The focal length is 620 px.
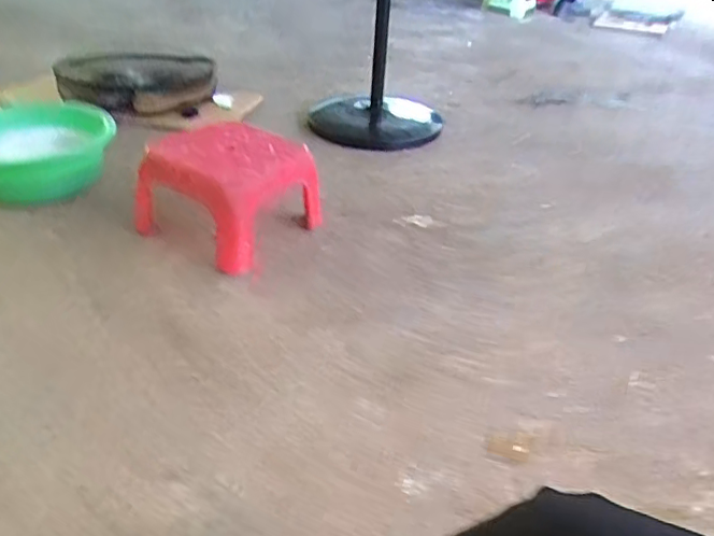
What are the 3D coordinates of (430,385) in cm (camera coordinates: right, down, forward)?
(11.9, 18.9, 100.2)

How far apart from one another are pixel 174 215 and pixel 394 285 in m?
0.467

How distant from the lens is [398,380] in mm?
1011

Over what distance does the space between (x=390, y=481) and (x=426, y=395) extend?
0.175 m

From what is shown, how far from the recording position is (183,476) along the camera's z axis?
2.749 feet

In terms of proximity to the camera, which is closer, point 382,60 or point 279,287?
point 279,287

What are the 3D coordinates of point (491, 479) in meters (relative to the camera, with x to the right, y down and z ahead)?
(0.184, 0.287, 0.847)

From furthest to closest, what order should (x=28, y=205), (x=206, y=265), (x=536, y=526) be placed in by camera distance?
(x=28, y=205) > (x=206, y=265) > (x=536, y=526)

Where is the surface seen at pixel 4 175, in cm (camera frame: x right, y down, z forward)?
(-76.9, -20.1, 135.9)

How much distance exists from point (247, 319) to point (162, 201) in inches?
13.66

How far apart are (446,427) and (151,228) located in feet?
2.511

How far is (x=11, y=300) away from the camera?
113.5cm

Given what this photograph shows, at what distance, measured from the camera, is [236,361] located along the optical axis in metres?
1.045

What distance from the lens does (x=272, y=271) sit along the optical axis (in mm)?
1202

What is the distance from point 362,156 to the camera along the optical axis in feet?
5.799

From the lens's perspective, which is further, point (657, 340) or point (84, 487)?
point (657, 340)

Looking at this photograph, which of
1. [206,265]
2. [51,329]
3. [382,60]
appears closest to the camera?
[51,329]

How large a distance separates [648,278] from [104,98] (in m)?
1.535

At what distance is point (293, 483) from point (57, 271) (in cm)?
68.7

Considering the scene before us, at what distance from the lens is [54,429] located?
91.3 cm

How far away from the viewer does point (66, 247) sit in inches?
50.60

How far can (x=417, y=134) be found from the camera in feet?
6.210

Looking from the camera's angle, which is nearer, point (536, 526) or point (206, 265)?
point (536, 526)
